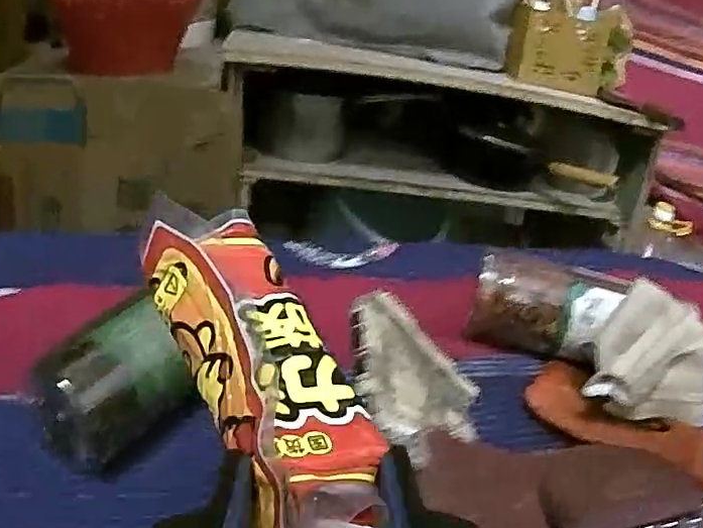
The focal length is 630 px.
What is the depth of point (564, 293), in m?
0.357
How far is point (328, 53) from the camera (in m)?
0.910
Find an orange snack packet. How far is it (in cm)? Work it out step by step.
Pixel: (282, 404)
Edge pixels: (218, 426), (343, 374)
Span in the image = √((343 - 218)² + (426 - 374)²) = 135 px
Physical span ≈ 3.1 cm
Distance = focal length × physical span / span in the image = 630 × 3.1 / 135 = 14.5 cm
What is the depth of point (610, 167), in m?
1.010
